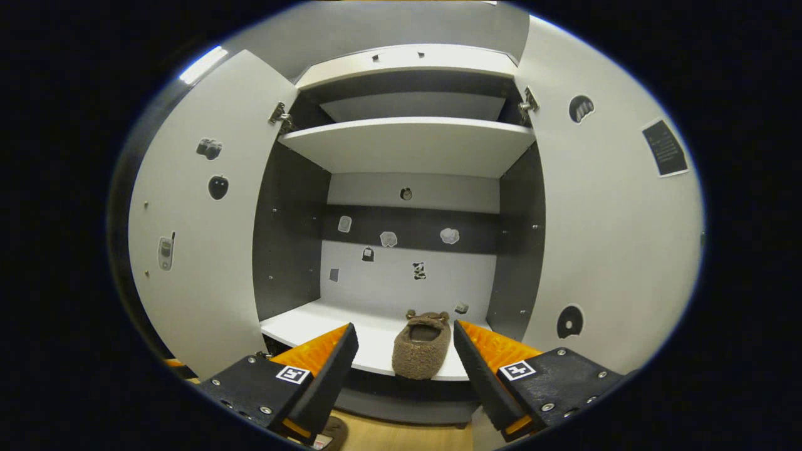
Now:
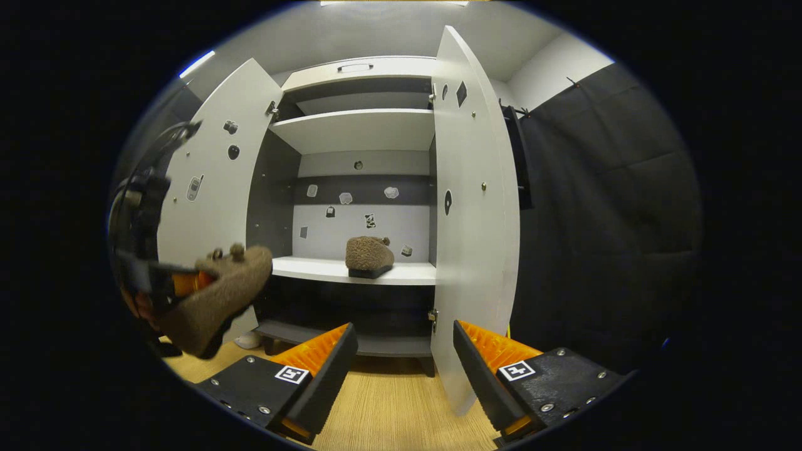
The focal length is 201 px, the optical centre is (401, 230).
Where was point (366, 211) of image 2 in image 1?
[414, 258]
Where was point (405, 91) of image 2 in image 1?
[471, 93]
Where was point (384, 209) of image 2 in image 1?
[438, 257]
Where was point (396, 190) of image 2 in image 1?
[456, 233]
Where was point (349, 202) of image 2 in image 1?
[392, 244]
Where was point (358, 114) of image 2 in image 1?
[412, 125]
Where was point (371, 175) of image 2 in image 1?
[423, 209]
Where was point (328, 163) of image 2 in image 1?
[365, 187]
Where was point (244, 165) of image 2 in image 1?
[239, 204]
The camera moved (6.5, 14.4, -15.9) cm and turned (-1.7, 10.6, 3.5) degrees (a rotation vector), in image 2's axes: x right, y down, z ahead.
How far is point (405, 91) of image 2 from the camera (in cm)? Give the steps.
Same point in image 1: (471, 93)
Lens distortion: too large to triangulate
Depth by eye ≈ 50.6 cm
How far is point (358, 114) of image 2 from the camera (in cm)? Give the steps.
Same point in image 1: (412, 125)
Lens distortion: too large to triangulate
Depth by eye ≈ 43.7 cm
